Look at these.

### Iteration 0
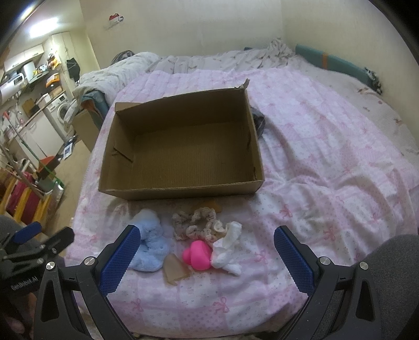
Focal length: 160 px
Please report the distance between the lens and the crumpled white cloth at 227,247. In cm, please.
Approx. 19.9 centimetres.
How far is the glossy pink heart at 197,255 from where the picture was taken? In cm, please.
Approx. 20.0 centimetres.
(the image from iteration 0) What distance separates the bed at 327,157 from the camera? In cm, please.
Approx. 29.5 centimetres.

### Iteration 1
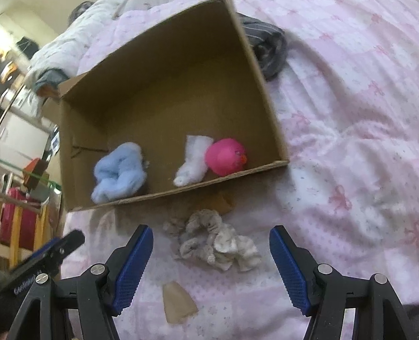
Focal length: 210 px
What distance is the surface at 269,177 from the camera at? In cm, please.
Approx. 20.8 centimetres.
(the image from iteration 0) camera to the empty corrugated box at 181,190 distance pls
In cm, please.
Approx. 23.3 centimetres.
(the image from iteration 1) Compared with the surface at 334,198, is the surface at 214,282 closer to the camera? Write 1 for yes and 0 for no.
0
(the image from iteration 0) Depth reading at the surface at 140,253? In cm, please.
Approx. 22.3 centimetres.
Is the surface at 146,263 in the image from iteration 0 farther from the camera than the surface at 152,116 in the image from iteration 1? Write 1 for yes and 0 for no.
0
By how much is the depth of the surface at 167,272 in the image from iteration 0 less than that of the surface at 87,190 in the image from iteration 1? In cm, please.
6.3 centimetres.
